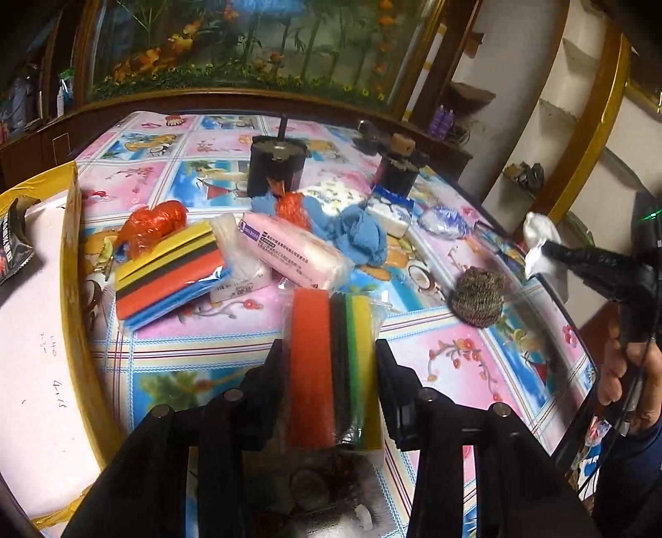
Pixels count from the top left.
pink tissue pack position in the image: (296,254)
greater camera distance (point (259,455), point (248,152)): Point (248,152).
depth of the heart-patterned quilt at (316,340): Not visible.
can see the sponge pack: Yes.
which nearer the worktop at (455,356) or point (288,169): The worktop at (455,356).
